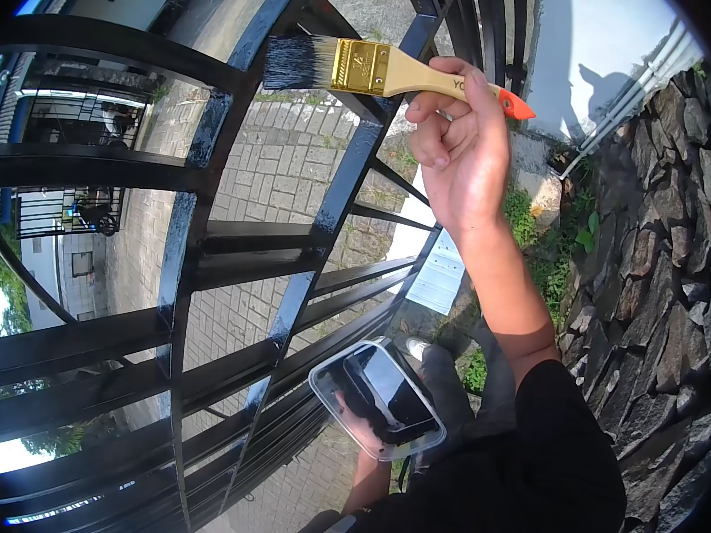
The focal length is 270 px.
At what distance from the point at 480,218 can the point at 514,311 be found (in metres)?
0.133

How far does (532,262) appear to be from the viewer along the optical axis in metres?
1.086

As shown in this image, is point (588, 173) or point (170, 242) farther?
point (588, 173)

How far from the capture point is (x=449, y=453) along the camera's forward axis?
0.433 m

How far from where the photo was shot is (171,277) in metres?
0.181

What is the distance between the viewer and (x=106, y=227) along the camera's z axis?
3291 mm

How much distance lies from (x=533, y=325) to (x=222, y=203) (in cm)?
219.6

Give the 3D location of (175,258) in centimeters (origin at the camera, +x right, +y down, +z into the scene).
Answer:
(-13.7, -0.7, 17.6)

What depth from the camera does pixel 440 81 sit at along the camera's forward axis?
136 mm

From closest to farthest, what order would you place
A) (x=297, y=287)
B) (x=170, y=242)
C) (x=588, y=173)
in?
1. (x=170, y=242)
2. (x=297, y=287)
3. (x=588, y=173)

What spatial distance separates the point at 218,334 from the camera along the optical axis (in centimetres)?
210.1

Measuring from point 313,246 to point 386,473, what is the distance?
37.4 centimetres

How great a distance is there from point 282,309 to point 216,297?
1948 mm

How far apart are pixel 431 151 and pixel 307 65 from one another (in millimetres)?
104

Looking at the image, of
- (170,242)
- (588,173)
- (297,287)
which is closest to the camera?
(170,242)

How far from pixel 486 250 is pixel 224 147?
8.26 inches

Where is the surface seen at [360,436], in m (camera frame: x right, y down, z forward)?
(0.008, 0.233, 0.322)

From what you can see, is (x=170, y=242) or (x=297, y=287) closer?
(x=170, y=242)

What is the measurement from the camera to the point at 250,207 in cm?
180.1

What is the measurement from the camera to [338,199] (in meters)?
0.341

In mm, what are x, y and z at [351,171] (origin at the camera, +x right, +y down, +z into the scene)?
(-4, -120, 330)

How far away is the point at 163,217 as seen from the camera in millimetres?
2475

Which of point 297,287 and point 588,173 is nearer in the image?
point 297,287
